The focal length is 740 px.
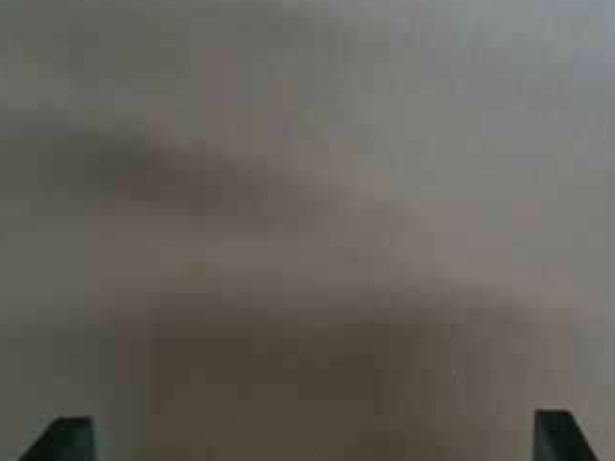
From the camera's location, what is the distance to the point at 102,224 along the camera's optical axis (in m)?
0.352

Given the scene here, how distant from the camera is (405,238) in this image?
1.157 ft

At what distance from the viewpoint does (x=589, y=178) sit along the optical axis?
341mm

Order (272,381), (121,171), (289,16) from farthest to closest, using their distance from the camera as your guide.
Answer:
1. (272,381)
2. (121,171)
3. (289,16)

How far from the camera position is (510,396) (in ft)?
1.245

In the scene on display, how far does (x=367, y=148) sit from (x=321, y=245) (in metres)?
0.052

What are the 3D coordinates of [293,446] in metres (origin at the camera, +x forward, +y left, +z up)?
(0.390, 0.006, -0.108)

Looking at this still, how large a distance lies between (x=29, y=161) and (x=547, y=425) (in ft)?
0.892

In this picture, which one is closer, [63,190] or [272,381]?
[63,190]

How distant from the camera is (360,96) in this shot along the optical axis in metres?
0.330

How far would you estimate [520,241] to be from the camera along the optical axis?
13.87 inches

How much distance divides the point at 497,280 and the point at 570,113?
8.7 cm

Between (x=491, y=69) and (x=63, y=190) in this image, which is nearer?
(x=491, y=69)

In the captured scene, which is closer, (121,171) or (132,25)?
(132,25)

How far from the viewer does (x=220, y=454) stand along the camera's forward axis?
39.2cm

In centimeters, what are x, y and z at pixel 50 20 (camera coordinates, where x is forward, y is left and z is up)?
(32.2, 11.1, 9.2)

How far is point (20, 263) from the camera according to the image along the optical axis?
0.359m

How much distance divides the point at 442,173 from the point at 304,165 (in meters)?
0.064

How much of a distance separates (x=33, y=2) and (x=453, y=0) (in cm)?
18.3

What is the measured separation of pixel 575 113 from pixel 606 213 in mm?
52

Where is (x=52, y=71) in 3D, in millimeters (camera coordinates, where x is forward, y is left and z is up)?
(329, 112, 70)

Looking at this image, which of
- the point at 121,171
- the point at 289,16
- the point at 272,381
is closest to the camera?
the point at 289,16

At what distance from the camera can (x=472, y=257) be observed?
355 millimetres
